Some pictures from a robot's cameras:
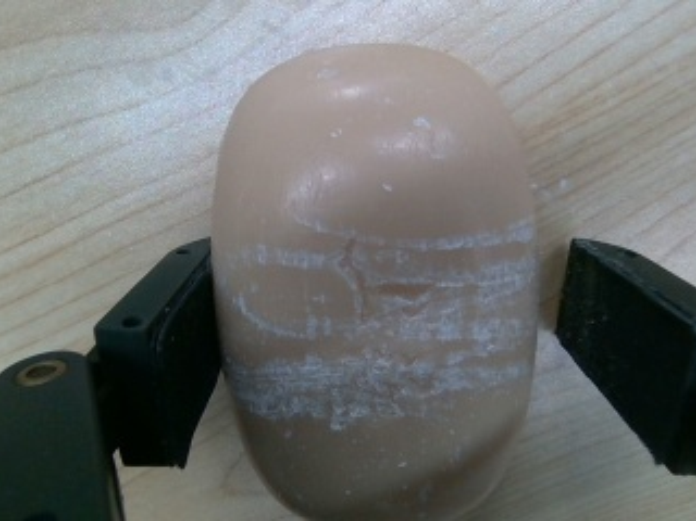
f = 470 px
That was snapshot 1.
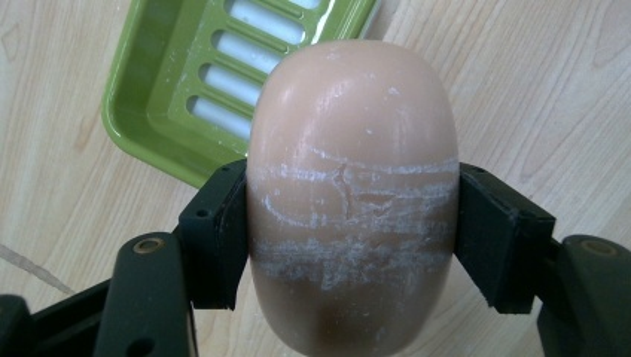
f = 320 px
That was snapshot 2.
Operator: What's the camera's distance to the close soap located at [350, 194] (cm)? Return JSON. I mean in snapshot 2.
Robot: {"estimate_cm": 6.5}
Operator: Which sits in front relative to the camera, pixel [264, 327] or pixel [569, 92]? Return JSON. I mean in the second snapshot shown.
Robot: {"estimate": "pixel [569, 92]"}
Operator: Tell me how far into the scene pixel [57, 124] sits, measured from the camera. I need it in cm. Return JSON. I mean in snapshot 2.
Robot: {"estimate_cm": 18.2}
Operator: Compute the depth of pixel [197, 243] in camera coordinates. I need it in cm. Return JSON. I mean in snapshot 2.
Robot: {"estimate_cm": 6.6}
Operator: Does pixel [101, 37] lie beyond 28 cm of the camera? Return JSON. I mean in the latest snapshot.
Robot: {"estimate": false}
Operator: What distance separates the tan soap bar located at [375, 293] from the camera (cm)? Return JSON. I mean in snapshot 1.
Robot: {"estimate_cm": 6.6}
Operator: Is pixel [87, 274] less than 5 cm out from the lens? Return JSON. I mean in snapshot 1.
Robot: {"estimate": false}
